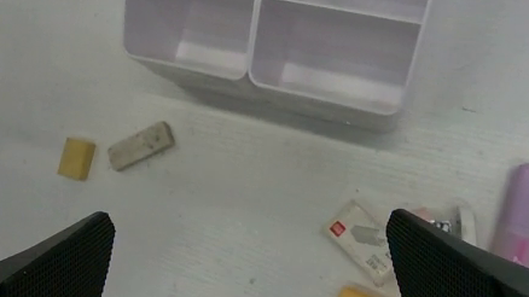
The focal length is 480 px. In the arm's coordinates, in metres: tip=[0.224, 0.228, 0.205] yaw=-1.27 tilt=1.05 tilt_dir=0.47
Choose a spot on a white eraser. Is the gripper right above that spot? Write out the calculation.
White eraser: pixel (353, 228)
Going straight down, the gripper lands at: (329, 222)
Offset right in the picture: about 0.016 m
Offset up in the picture: about -0.004 m
Picture right, in the arm's axes = (cos(yaw), sin(yaw)) = (cos(-1.27), sin(-1.27)) = (0.296, -0.955)
Picture up, in the arm's axes = (-sin(yaw), cos(yaw)) = (0.955, 0.296)
Move = offset right * picture right + offset up * picture up = 0.016 * (0.296, -0.955) + (-0.004) * (0.955, 0.296) = (0.001, -0.016) m
Goal = tip + move = (0.224, 0.228) + (0.001, -0.016) = (0.225, 0.212) m
Distance to move = sqrt(0.001^2 + (-0.016)^2) = 0.016 m
Lined up (within 0.02 m)? 0.016 < 0.02, so yes
